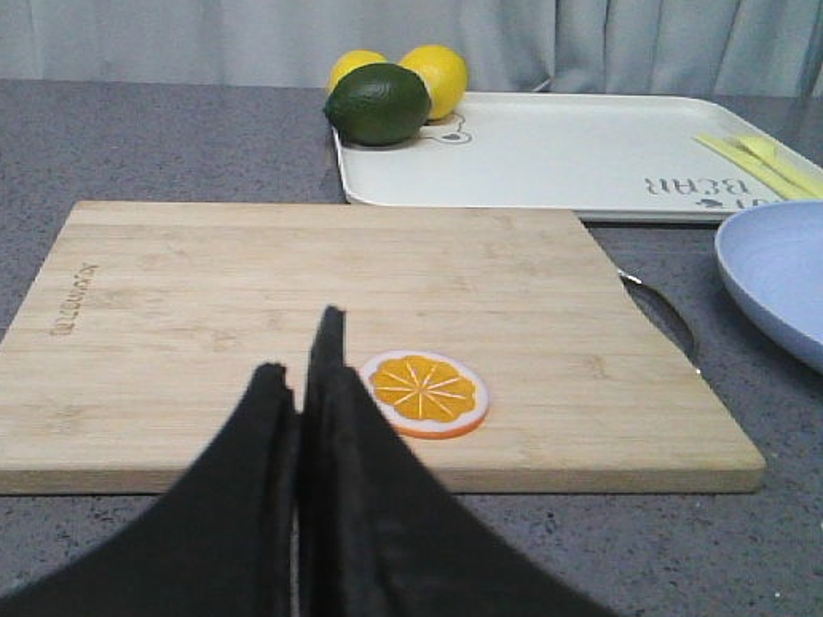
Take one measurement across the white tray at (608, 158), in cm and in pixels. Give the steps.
Actual size ≈ 32.4 cm
Edges: (336, 152), (726, 160)
Apparent size = √((726 - 336)² + (160 - 152)²) = 390 px
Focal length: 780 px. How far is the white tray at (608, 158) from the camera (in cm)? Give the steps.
Depth = focal length × actual size / apparent size = 780 × 32.4 / 390 = 64.8 cm
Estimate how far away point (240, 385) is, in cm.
35.1
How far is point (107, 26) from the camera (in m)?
0.781
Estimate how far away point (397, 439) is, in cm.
9.6
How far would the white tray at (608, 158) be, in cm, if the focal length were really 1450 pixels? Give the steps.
Depth = focal length × actual size / apparent size = 1450 × 32.4 / 390 = 120.5 cm
